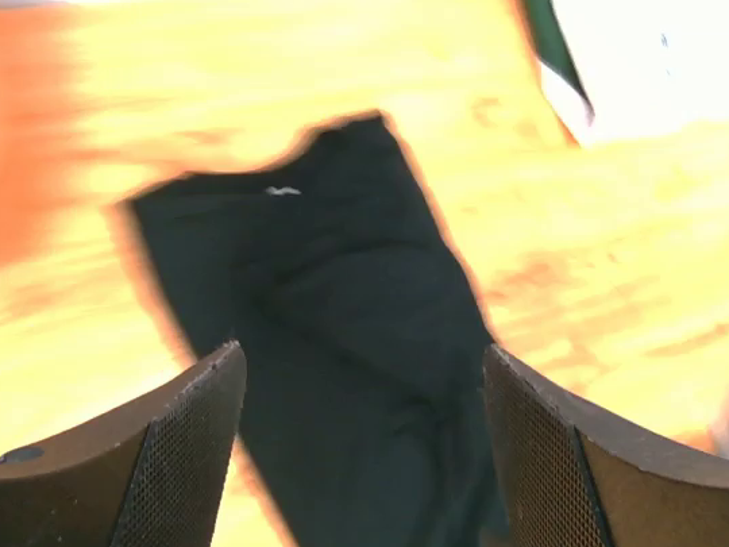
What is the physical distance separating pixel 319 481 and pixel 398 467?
7.3cm

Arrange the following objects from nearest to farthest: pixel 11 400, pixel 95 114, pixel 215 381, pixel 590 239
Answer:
pixel 215 381, pixel 11 400, pixel 95 114, pixel 590 239

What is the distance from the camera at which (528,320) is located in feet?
1.74

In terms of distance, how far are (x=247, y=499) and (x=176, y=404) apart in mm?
384

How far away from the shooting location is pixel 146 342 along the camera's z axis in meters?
0.44

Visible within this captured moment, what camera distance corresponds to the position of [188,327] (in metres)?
0.45

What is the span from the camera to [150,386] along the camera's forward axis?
1.418ft

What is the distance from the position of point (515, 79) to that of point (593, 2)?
13.0 cm

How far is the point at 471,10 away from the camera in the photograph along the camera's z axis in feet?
1.86

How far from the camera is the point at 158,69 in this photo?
0.47 meters

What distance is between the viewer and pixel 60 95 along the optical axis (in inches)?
17.62

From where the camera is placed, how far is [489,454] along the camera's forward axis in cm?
49.9

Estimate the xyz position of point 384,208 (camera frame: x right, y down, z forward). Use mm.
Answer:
(19, -61, 506)

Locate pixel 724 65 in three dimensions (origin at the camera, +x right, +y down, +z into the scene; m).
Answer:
(0.431, -0.249, 0.629)

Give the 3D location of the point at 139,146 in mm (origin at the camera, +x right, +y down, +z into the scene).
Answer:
(-195, -110, 458)

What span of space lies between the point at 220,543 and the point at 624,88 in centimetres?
60.5

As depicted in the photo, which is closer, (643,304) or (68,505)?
(68,505)

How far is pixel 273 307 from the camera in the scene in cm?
46.5

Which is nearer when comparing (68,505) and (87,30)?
(68,505)

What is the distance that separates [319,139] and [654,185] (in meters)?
0.39

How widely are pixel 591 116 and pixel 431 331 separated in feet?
0.95

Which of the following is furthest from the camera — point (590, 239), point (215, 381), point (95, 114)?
point (590, 239)

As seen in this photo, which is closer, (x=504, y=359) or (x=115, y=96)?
(x=504, y=359)
